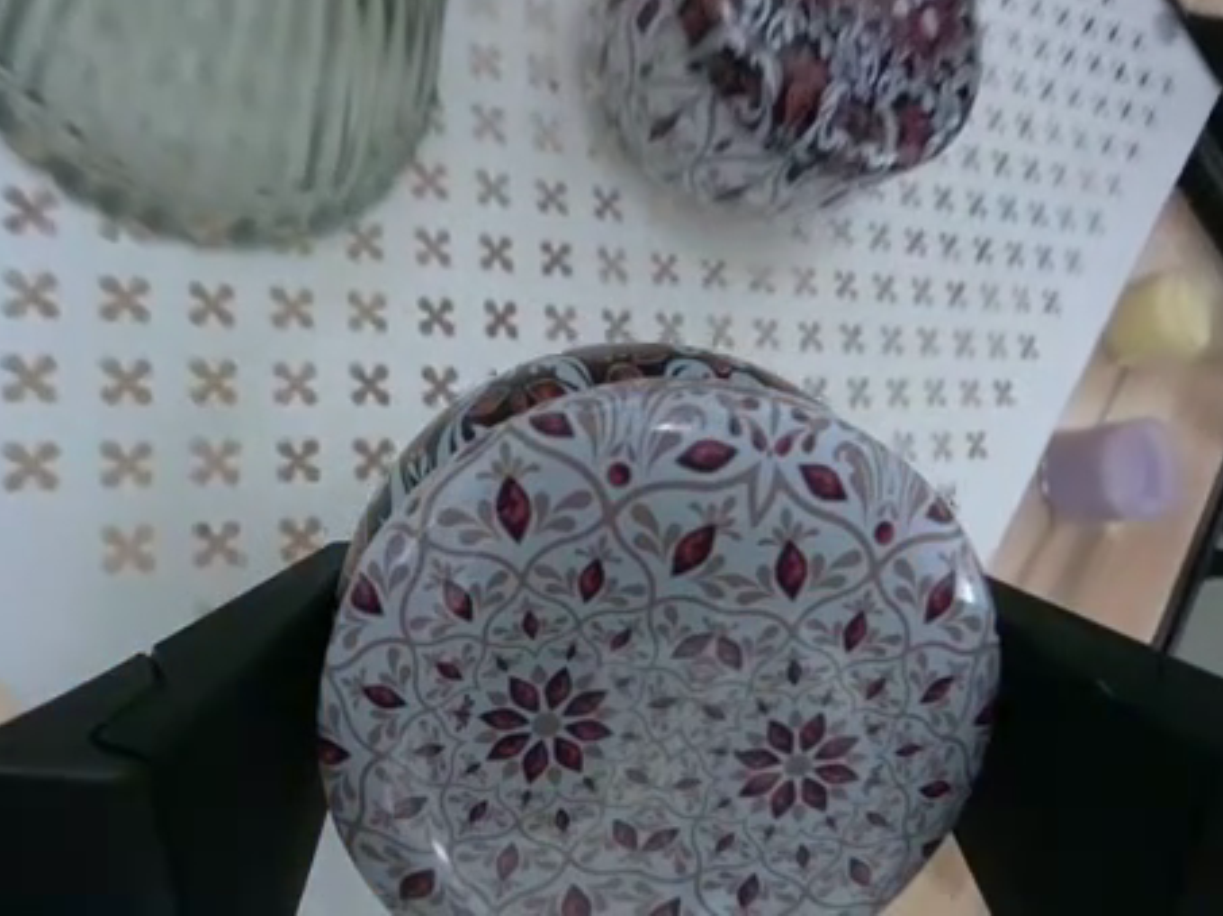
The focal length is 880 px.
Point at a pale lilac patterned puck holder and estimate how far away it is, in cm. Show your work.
Location: (1108, 479)
Edge pixels: (1106, 426), (1112, 521)
Apparent size = sqrt((1112 - 1106)^2 + (521 - 426)^2) = 95 px
Actual size ≈ 4.5 cm
Depth = focal length * actual size / apparent size = 880 * 4.5 / 95 = 41.7 cm
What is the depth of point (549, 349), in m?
0.146
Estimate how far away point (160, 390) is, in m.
0.118
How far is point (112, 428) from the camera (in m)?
0.114
